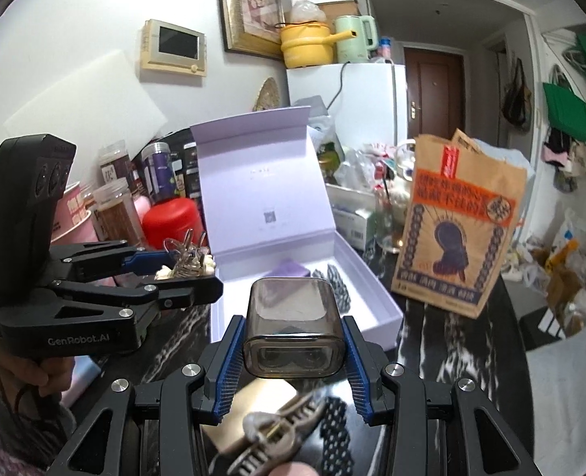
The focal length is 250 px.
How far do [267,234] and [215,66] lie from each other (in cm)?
63.6

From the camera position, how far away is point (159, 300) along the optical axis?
11.9 centimetres

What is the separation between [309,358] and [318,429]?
18.5 cm

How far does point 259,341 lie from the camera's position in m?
0.095

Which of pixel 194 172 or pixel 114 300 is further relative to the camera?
pixel 194 172

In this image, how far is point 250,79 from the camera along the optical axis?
0.847 m

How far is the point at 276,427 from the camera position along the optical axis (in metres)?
0.172

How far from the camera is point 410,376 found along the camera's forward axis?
6.8cm

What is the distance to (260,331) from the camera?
0.322 feet

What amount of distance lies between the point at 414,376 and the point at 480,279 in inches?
11.57

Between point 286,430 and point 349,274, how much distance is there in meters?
0.276

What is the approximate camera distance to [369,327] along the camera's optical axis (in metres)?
0.253

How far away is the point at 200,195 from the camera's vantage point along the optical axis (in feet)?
1.524

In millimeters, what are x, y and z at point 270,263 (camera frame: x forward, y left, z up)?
(440, 40, -44)

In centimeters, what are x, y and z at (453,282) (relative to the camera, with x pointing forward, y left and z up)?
(29.8, -22.7, -5.9)

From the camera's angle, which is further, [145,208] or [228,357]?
[145,208]

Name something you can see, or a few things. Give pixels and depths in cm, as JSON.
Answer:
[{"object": "smoky translucent case", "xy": [292, 327], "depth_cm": 9.9}]
